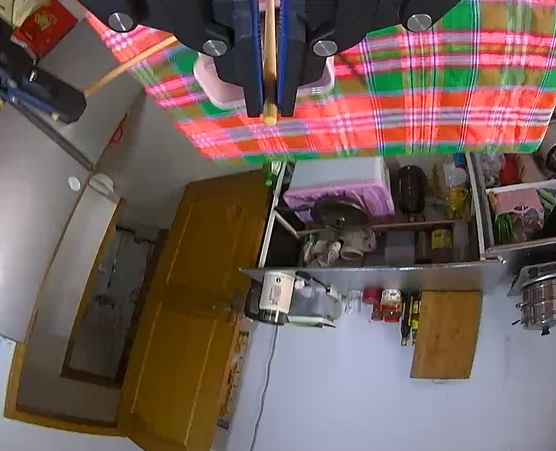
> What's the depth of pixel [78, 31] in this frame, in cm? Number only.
94.8
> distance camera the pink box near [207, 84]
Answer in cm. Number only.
32.3
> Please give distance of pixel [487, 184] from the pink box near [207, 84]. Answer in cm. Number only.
133.1
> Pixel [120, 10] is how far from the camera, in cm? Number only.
5.4
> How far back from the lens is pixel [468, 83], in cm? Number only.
36.2
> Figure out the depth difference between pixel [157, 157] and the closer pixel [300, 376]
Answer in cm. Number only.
51.4
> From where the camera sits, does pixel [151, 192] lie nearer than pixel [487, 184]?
Nope.
